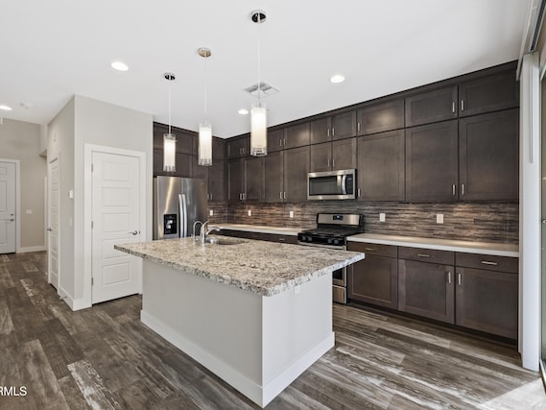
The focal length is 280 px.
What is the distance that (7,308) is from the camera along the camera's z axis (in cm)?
330

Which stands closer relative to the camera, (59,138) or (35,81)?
(35,81)

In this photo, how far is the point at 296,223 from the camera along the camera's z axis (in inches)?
189

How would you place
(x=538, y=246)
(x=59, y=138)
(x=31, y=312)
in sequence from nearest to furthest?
(x=538, y=246) → (x=31, y=312) → (x=59, y=138)

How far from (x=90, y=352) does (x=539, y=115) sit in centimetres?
404

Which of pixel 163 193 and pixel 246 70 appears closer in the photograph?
pixel 246 70

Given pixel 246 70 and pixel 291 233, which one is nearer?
pixel 246 70

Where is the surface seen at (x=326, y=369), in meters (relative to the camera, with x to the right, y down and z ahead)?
(0.41, 1.27, 2.19)

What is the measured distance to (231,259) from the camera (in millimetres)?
2023

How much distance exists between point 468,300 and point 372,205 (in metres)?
1.56

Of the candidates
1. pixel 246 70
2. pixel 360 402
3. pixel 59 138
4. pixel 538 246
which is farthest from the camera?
pixel 59 138

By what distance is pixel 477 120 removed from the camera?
2.90m

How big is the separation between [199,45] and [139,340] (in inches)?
105

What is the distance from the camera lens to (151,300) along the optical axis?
2875mm

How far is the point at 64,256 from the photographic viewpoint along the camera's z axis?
3627mm

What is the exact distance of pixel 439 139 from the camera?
314 cm

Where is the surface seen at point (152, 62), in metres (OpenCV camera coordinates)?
(-1.11, -1.30, 2.55)

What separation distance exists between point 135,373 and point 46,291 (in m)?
2.91

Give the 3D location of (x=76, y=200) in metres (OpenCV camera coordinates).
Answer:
(-2.38, -0.06, 3.33)

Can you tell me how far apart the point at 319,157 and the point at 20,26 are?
3.36 metres

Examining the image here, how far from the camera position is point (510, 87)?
2.74 metres

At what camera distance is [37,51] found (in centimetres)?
234

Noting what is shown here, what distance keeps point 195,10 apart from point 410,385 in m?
2.98
